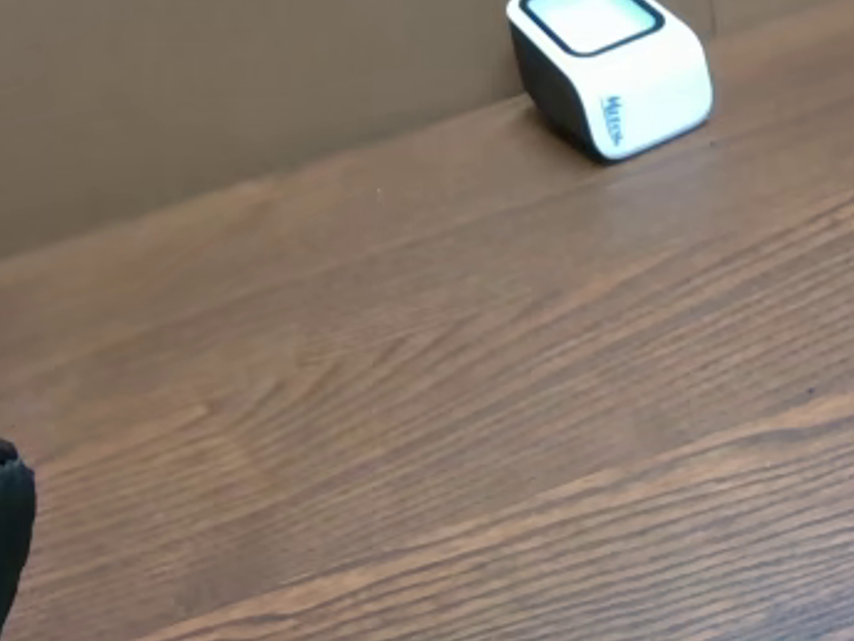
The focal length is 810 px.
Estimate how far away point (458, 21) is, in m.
0.618
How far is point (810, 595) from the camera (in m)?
0.246
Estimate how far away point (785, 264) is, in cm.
38.5
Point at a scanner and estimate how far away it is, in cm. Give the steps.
Position in the image: (611, 60)
Edge pixels: (529, 95), (686, 25)
Apparent size = sqrt((686 - 529)^2 + (95 - 25)^2) = 172 px
Real size: about 11.1 cm
Depth = focal length * real size / apparent size = 810 * 11.1 / 172 = 52.3 cm
